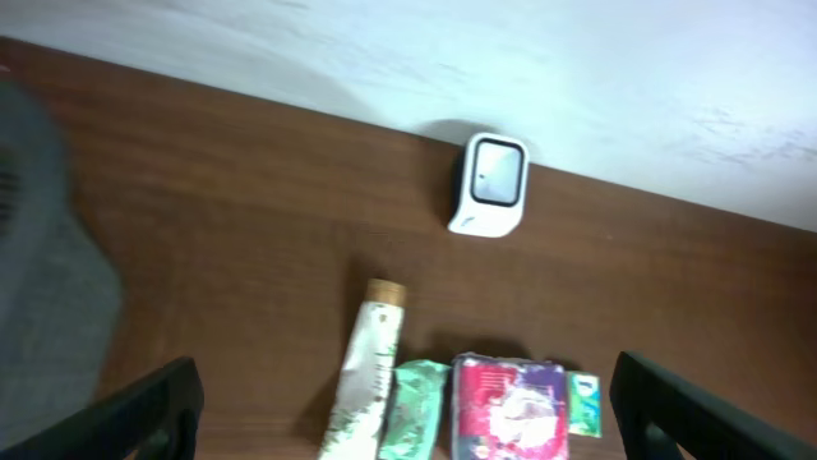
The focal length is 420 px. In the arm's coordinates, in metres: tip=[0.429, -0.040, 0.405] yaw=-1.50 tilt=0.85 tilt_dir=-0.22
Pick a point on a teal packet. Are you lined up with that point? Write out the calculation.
Teal packet: at (421, 376)
Where the gripper would land if lowered straight down: (296, 379)
Offset right in the image ≈ 0.134 m
Offset up in the image ≈ 0.004 m
Image right, in the arm's axes = (cos(yaw), sin(yaw)) = (cos(-1.50), sin(-1.50)) = (0.071, -0.997)
Image up, in the arm's axes = (-sin(yaw), cos(yaw)) = (0.997, 0.071)
Move = offset right × image right + offset up × image up = 0.134 × (0.071, -0.997) + 0.004 × (0.997, 0.071) = (0.014, -0.133) m
Target = tip + move = (0.429, -0.040) + (0.014, -0.133) = (0.443, -0.173) m
Distance to move = √(0.014² + (-0.133)²) = 0.134 m
Lined up (within 0.02 m)? 0.134 ≥ 0.02, so no
